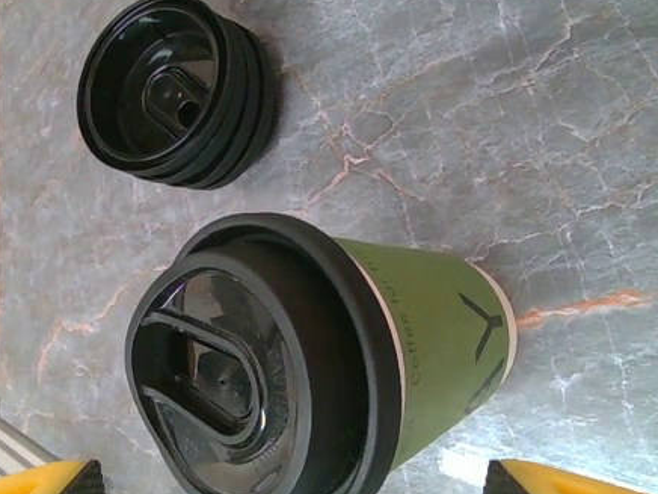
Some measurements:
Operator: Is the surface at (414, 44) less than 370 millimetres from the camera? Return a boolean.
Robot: true
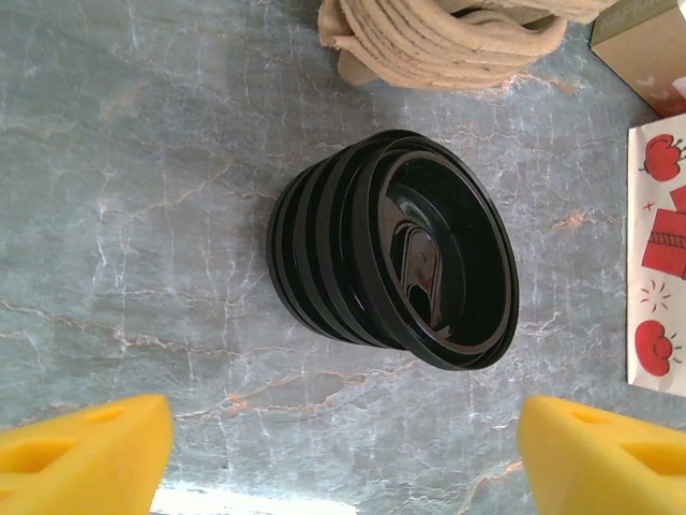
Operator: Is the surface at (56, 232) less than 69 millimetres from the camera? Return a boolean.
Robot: false
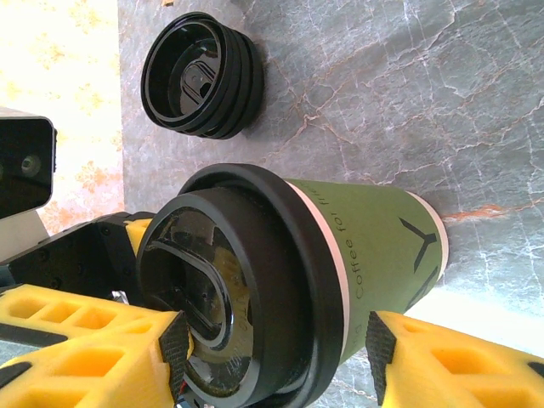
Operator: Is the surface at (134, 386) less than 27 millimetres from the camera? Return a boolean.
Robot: false
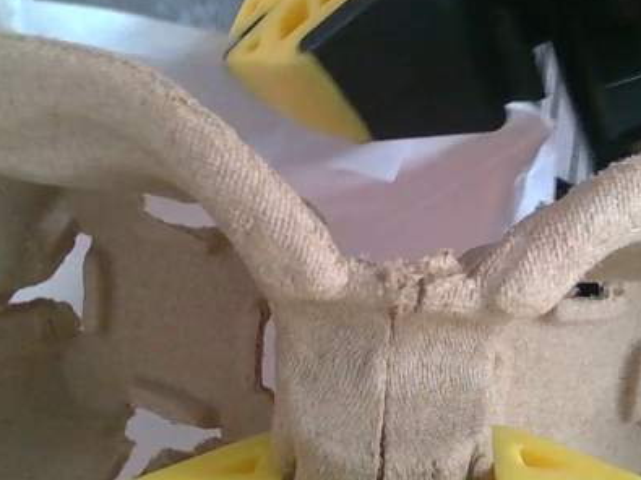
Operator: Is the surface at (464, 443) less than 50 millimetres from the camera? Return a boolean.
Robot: false
